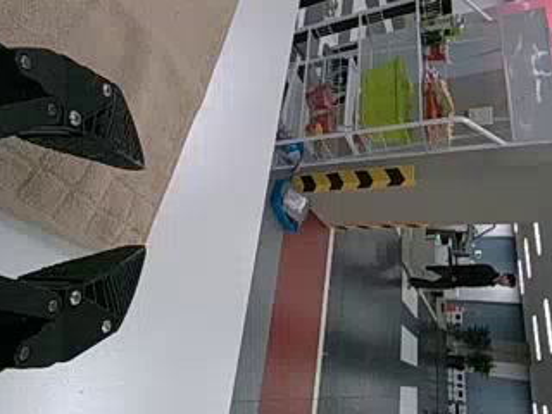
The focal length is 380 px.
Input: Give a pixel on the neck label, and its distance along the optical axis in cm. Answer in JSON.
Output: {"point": null, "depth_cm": null}
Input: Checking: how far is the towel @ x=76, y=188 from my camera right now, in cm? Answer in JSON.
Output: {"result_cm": 29.5}
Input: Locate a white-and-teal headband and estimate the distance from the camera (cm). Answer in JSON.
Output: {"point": null, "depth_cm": null}
